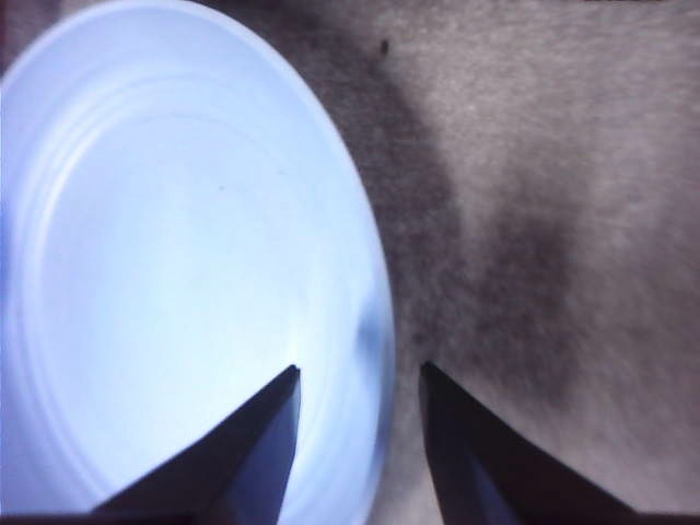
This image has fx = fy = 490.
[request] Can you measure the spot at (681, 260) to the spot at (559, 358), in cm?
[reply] 3.4 cm
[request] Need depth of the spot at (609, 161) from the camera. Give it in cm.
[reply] 11.3 cm
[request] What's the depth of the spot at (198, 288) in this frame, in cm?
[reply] 16.9 cm
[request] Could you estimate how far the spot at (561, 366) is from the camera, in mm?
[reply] 118 mm
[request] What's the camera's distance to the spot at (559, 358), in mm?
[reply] 119 mm
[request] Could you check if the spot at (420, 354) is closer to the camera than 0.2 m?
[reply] yes
